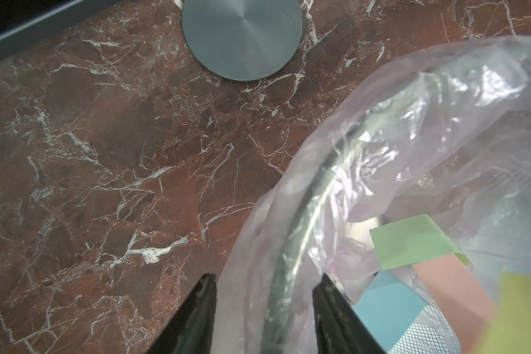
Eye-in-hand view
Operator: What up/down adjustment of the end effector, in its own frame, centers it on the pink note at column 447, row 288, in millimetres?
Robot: Down by 87 millimetres
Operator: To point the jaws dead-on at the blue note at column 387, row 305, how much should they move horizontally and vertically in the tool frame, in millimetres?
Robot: Right by 135 millimetres; down by 153 millimetres
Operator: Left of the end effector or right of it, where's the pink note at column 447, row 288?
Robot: Right
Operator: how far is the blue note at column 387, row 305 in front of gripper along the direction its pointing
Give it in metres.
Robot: 0.081 metres
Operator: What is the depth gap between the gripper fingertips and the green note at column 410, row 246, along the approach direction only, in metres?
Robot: 0.081 metres
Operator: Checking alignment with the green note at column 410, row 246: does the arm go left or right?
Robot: Right
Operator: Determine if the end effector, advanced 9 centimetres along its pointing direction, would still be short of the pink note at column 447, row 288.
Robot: No
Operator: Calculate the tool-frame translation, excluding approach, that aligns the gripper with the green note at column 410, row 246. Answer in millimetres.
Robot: Right by 135 millimetres; down by 69 millimetres
